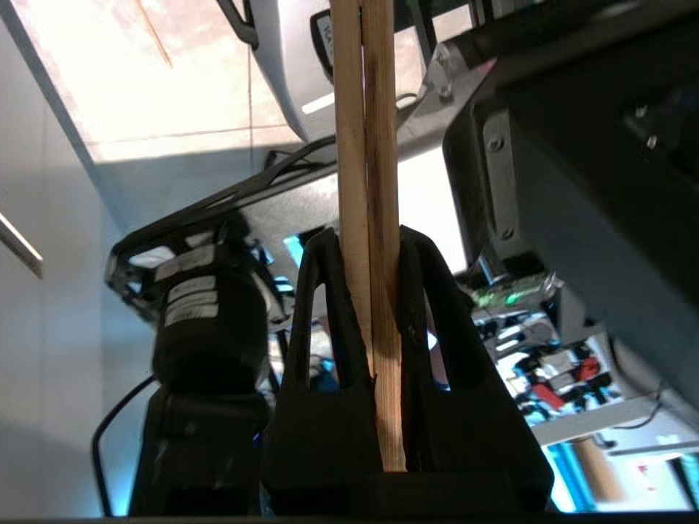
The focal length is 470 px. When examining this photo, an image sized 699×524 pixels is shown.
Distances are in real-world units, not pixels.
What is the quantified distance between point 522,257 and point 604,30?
186 mm

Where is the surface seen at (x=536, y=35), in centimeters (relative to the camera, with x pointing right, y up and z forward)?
(14.2, 17.3, 36.5)

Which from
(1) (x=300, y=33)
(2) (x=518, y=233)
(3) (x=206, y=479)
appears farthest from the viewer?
(1) (x=300, y=33)

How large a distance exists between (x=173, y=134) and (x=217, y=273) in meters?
0.82

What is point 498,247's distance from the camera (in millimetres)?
408

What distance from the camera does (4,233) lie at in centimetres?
59.7

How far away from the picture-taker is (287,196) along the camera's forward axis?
339 mm

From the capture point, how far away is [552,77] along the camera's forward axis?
311mm

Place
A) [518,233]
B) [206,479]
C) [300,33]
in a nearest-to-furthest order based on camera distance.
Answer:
[206,479] → [518,233] → [300,33]

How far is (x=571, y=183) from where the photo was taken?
257 mm

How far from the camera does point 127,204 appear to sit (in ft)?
3.98

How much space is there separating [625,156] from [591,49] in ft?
0.34

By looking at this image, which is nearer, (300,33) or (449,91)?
(449,91)

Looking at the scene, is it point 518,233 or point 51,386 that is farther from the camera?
point 51,386

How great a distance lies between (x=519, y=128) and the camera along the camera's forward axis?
0.30 metres

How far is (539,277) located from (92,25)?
0.86 metres

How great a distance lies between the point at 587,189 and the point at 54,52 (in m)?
0.96

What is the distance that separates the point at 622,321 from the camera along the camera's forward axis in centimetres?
26.3

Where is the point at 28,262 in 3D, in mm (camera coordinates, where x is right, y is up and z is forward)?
(-459, -1, 653)

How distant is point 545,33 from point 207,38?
723 millimetres

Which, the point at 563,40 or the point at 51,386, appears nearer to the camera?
the point at 563,40

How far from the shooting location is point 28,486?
20.62 inches

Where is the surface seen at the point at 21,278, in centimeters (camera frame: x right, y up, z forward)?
(-44.6, -2.2, 62.0)
